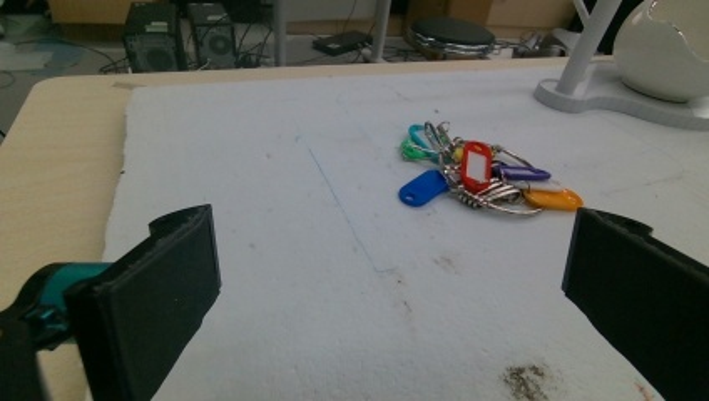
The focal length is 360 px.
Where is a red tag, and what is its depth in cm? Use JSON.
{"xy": [475, 164], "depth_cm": 26.6}
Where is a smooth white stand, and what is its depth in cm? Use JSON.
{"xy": [592, 89], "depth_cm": 42.4}
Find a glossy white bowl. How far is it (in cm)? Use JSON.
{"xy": [661, 47], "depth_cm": 38.6}
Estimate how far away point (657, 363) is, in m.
0.069
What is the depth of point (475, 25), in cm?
136.5
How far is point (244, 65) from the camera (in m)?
1.819
